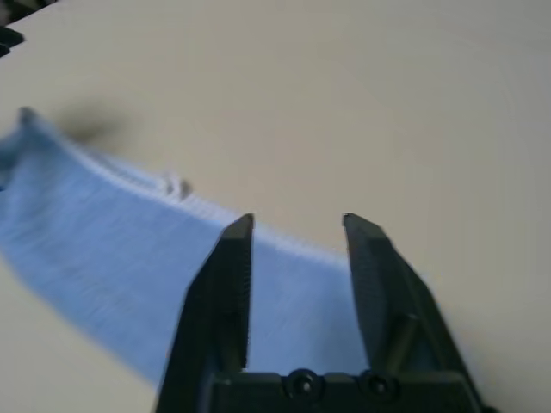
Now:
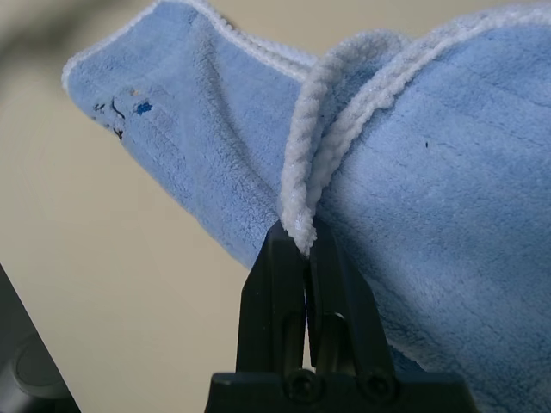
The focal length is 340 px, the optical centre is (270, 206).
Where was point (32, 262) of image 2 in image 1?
out of view
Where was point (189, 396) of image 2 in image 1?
out of view
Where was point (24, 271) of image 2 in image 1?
out of view
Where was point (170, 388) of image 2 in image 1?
out of view
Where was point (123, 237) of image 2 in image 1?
out of view
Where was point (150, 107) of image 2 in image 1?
[5, 187]
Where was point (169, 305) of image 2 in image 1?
out of view
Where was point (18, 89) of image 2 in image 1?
out of view
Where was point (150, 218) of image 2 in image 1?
out of view
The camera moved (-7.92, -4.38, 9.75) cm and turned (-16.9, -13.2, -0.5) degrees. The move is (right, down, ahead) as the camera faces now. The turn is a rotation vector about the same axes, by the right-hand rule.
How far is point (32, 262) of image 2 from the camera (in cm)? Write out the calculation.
Match in image 1: out of view, so can't triangulate
Depth ~ 24.3 cm
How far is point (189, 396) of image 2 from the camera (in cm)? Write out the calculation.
Match in image 1: out of view, so can't triangulate
Depth ~ 17.2 cm
